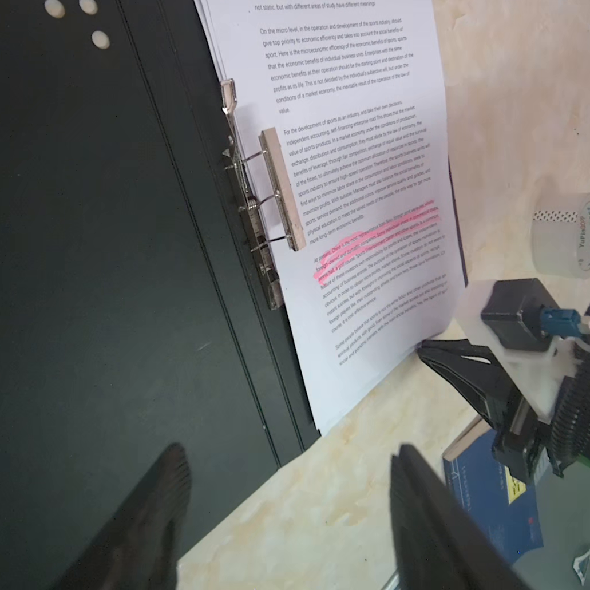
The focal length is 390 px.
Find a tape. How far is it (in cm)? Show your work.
Position in the image: (570, 237)
Edges: (566, 277), (567, 194)
Apparent size = √((567 - 566)² + (277 - 194)²) = 83 px
True size ≈ 9.4 cm
Depth = focal length · true size / apparent size = 390 · 9.4 / 83 = 44.2 cm
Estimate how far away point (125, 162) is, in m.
0.198
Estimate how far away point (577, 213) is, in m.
0.443
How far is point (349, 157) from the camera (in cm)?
28.7
